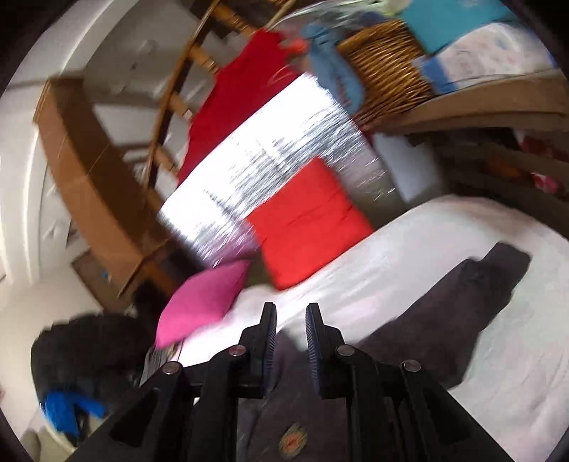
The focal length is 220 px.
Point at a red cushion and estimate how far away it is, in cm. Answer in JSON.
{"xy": [309, 223], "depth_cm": 79.3}
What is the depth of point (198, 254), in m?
1.10
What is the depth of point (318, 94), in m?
0.69
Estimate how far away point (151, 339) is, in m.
0.75
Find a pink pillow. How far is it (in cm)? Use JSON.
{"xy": [204, 299], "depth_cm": 68.5}
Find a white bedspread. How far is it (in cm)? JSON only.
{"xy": [356, 295], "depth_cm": 48.1}
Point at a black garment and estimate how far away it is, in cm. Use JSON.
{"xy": [437, 332], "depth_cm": 22.7}
